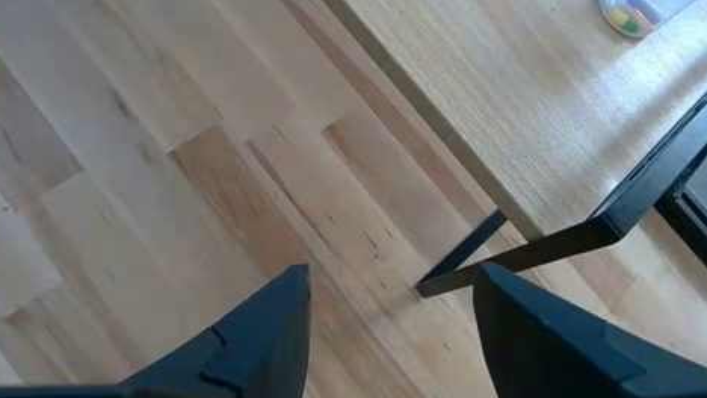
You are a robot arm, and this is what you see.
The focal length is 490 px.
Compare the depth of the spot at pixel (33, 24) and the spot at pixel (544, 152); which is closer to the camera?
the spot at pixel (544, 152)

how far is the spot at pixel (53, 383) from the spot at pixel (674, 52) in real life
Measure in centimetres.
36 centimeters

what depth is the spot at pixel (191, 363) at
Measure in centimetres.
6 centimeters

